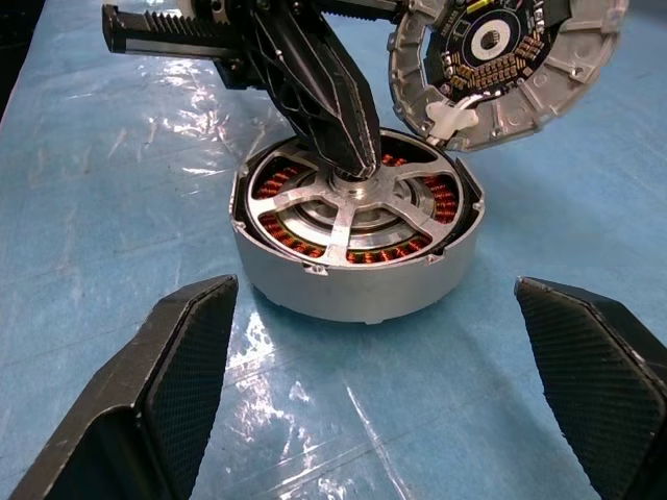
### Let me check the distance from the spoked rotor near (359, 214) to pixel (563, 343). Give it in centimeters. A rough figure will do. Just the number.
8

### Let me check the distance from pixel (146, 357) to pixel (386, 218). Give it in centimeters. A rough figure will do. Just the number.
10

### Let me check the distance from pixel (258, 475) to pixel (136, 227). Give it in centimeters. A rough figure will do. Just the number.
13

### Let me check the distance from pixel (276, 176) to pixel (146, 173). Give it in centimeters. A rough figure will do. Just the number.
11

